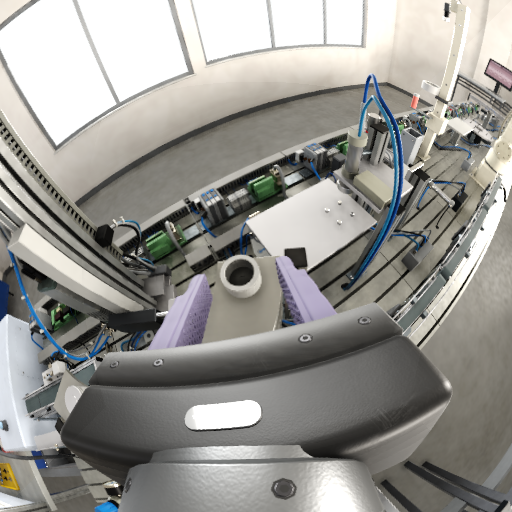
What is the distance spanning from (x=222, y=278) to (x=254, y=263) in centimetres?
3.5

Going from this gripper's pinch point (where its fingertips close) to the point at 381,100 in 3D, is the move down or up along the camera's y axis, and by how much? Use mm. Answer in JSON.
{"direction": "up", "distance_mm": 201}

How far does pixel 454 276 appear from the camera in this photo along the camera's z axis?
17.09 inches

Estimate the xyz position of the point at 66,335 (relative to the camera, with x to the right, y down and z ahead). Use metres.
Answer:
(-0.543, 0.228, 0.444)

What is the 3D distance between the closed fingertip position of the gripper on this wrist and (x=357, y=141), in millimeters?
250

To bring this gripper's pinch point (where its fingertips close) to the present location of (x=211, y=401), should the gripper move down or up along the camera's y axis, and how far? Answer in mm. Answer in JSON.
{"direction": "down", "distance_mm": 18}

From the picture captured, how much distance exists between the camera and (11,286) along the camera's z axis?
165.0 cm

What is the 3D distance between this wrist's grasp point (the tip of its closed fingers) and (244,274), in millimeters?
55

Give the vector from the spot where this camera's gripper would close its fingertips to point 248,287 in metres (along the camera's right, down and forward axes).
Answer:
(0.004, 0.011, 0.027)

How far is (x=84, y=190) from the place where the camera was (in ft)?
6.54

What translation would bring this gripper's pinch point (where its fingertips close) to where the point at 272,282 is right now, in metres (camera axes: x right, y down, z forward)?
(0.029, 0.009, 0.051)

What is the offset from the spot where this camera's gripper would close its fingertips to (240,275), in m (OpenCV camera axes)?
(-0.006, 0.002, 0.055)

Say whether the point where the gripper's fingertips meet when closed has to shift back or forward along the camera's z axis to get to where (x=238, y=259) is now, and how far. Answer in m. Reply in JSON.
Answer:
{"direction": "forward", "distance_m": 0.044}

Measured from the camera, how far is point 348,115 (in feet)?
7.49

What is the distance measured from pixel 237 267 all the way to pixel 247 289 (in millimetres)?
38

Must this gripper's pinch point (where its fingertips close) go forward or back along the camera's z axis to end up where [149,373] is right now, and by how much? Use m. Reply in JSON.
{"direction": "back", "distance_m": 0.124}

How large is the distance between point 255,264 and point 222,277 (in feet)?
0.12

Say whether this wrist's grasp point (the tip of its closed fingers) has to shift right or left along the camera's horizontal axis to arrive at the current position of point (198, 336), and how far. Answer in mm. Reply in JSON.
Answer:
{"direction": "left", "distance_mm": 24}

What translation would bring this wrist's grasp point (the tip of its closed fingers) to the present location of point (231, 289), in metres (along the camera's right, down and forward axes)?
(-0.013, 0.013, 0.028)

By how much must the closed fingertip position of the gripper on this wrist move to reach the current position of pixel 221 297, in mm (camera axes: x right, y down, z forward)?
(-26, 25, 49)
